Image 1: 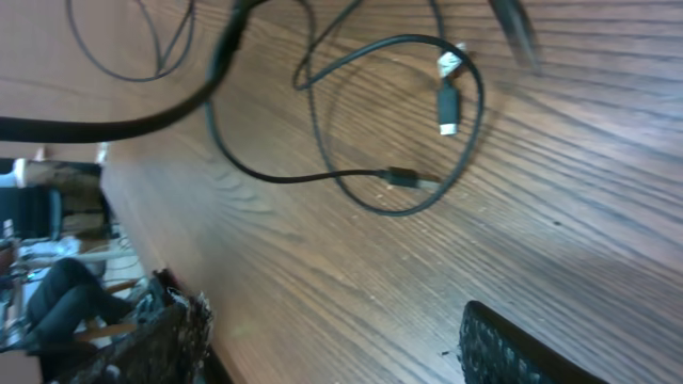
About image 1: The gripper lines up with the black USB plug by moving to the right.
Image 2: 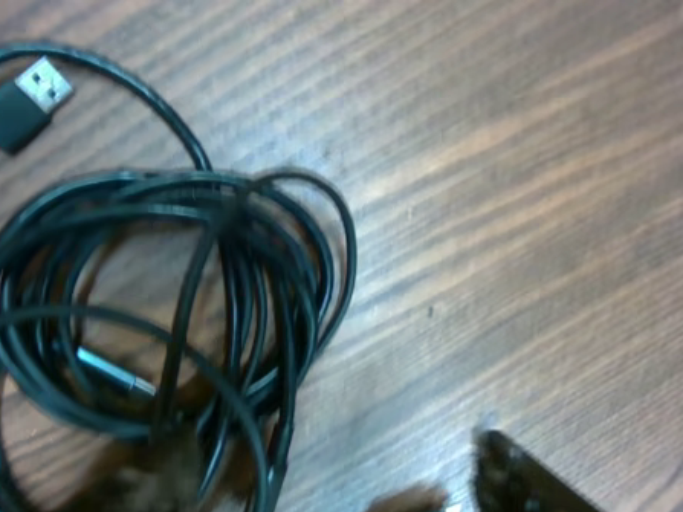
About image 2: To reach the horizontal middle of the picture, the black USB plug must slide right.
